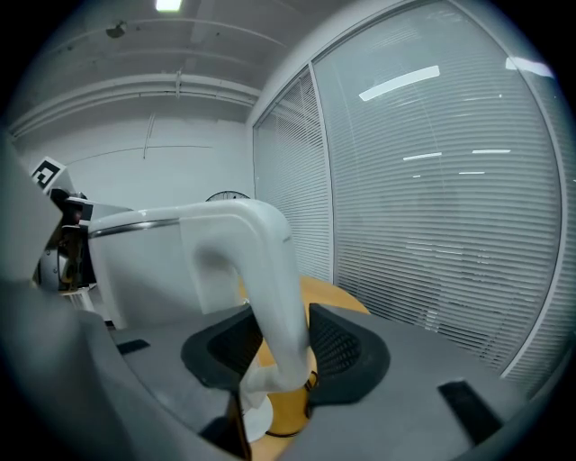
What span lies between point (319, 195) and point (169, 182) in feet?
5.517

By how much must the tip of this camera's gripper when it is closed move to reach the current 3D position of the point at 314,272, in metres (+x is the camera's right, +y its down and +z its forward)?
(0.185, 0.229, 0.816)

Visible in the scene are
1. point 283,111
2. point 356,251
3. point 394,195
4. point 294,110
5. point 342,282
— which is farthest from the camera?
point 283,111

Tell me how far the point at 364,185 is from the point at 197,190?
1697 mm

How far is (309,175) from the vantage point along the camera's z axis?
879mm

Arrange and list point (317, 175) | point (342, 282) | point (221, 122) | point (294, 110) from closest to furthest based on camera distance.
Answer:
point (342, 282) < point (317, 175) < point (294, 110) < point (221, 122)

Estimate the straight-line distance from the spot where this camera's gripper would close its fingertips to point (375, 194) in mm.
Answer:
652

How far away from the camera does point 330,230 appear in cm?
77.0

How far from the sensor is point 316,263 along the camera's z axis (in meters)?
0.903

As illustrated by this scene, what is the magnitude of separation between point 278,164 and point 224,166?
870 millimetres

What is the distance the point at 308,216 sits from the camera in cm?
92.8

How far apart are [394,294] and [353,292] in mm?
229

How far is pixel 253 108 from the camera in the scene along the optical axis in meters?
1.482

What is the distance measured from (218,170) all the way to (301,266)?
59.88 inches

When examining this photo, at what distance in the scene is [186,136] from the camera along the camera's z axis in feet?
4.227

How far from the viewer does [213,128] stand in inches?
57.67

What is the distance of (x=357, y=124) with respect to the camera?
558 mm

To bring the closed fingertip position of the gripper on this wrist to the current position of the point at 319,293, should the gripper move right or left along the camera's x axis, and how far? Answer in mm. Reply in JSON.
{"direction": "right", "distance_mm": 155}

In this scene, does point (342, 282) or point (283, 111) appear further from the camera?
point (283, 111)

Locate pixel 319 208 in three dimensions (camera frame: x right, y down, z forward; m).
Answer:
(0.189, -0.150, 0.843)

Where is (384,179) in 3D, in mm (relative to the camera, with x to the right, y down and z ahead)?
(428, -235, 515)

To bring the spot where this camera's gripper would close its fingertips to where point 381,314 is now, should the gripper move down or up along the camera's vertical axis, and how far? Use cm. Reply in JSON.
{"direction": "down", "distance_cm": 36.8}

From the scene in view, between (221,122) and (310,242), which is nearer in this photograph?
(310,242)

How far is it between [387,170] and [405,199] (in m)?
0.151

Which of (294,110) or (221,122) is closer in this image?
(294,110)

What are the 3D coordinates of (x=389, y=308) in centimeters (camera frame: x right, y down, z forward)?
(48.7, 37.1, 52.3)

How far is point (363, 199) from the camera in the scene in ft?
2.011
